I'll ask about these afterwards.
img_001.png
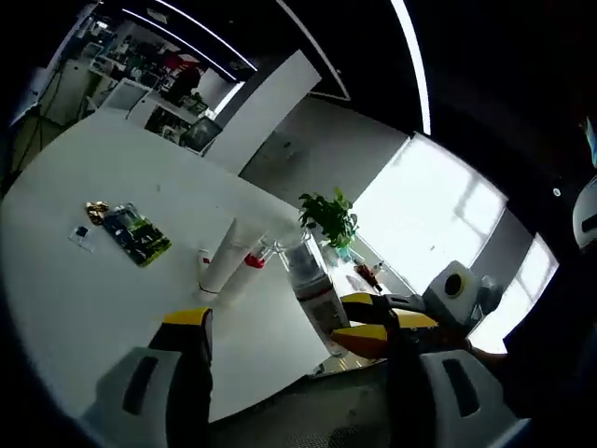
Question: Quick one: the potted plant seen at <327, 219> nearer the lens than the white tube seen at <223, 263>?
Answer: No.

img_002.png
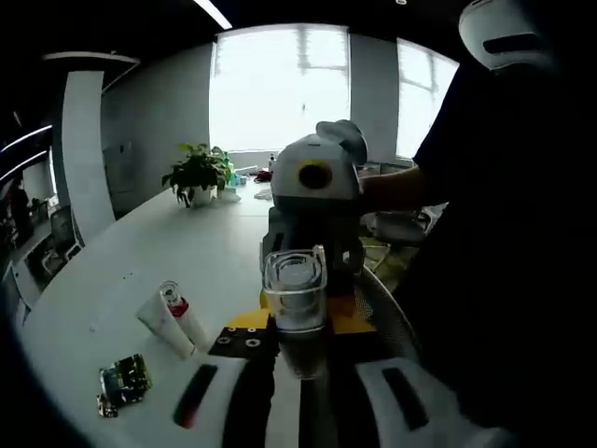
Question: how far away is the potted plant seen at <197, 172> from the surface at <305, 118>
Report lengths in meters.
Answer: 1.70 m.

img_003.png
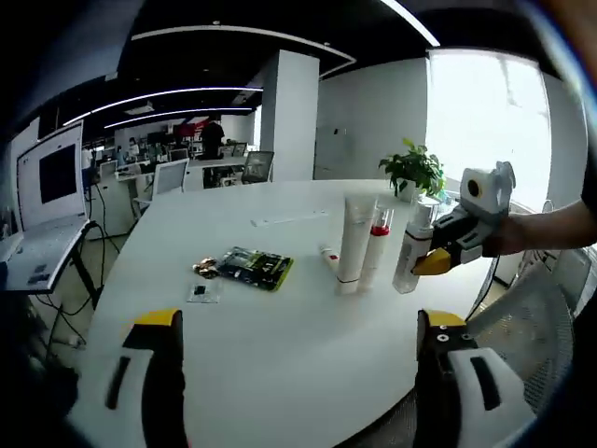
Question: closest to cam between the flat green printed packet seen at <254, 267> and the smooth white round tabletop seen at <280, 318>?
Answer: The smooth white round tabletop.

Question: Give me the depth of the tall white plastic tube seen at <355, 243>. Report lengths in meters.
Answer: 0.30 m.

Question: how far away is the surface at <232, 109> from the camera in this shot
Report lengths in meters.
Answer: 5.01 m.

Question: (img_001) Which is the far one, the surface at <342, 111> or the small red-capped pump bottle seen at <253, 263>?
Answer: The surface at <342, 111>.

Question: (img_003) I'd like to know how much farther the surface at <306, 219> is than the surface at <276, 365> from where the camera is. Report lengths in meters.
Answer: 0.47 m.

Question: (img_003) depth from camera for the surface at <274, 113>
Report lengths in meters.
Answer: 2.61 m.

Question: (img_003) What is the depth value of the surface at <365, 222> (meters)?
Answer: 0.29 m.

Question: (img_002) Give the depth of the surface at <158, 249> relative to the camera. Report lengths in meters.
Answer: 0.61 m.

